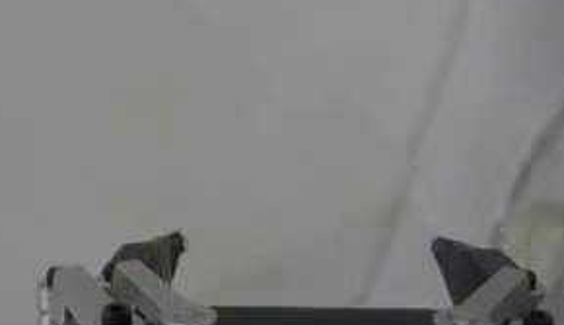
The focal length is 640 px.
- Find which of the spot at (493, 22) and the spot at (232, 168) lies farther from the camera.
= spot at (232, 168)
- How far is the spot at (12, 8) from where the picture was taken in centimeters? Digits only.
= 66.3
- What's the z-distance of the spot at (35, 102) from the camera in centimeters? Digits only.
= 68.4
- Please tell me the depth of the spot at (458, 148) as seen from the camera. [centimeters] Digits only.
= 59.8
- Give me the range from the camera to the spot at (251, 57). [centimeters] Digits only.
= 67.8
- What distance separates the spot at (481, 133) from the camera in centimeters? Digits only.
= 55.4
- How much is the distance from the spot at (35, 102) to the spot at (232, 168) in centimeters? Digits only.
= 22.3
